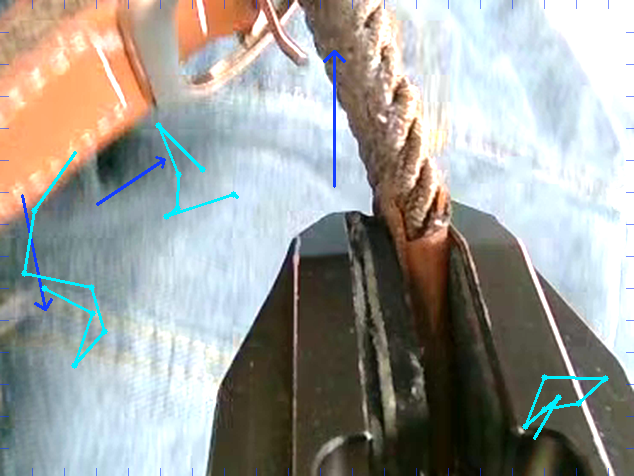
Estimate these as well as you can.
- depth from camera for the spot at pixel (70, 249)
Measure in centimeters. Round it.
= 13
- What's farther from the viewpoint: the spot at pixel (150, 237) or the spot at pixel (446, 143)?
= spot at pixel (446, 143)
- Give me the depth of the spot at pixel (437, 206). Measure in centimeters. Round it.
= 8
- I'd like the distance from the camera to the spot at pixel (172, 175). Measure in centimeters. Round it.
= 15
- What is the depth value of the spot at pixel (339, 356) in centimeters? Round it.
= 6
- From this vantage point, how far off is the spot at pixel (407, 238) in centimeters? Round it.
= 8
